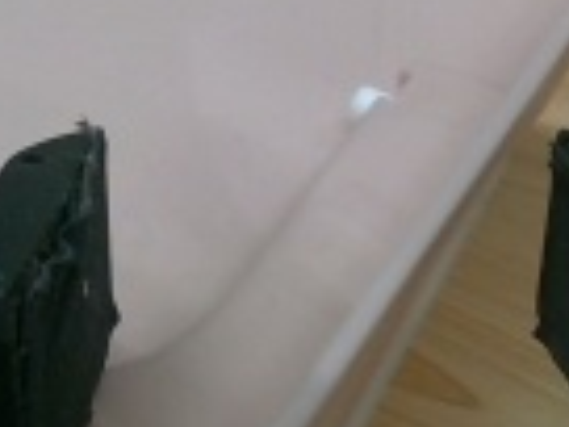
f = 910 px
How far away from the viewer does pixel (x=211, y=115) sit? A rough figure will do. Write numbers in words. Fifteen centimetres.
whats closer to the camera pixel (x=257, y=6) or pixel (x=453, y=311) Pixel (x=257, y=6).
For this photo, is pixel (x=14, y=203) or pixel (x=31, y=110) closer to the camera? Pixel (x=14, y=203).
By what amount is pixel (x=345, y=48) deeper than pixel (x=48, y=274)? A rough figure will do. Write numbers in words. Eight centimetres.
